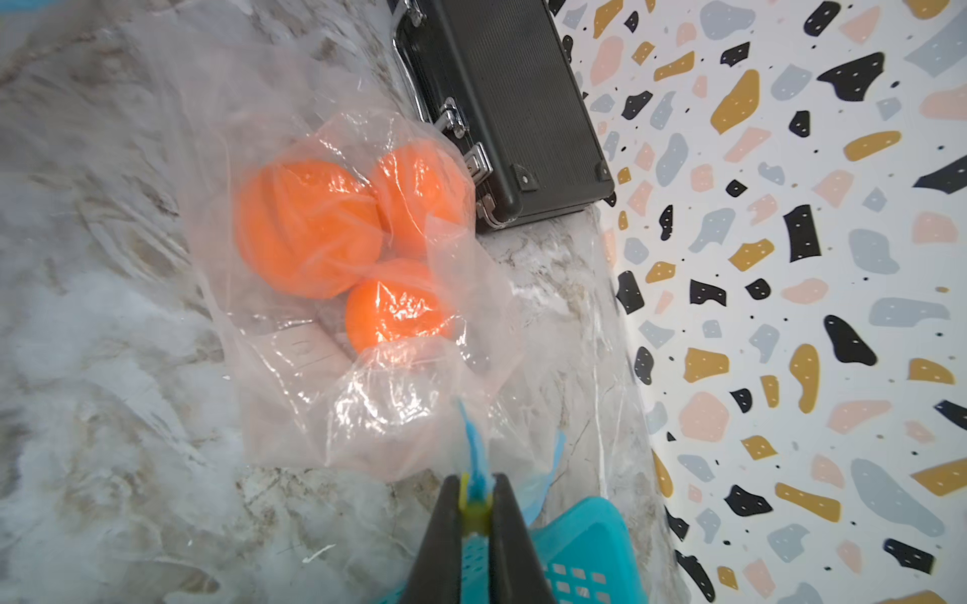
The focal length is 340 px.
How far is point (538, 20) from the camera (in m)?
0.398
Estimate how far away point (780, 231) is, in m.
0.371
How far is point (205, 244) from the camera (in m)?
0.201
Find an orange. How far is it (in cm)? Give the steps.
Pixel: (307, 217)
Edges: (255, 176), (359, 278)
Apparent size = sqrt((359 - 255)^2 + (278 - 176)^2) = 146 px
True size: about 7.6 cm
Distance from the camera = focal length * true size / apparent size = 340 * 7.6 / 146 = 17.7 cm
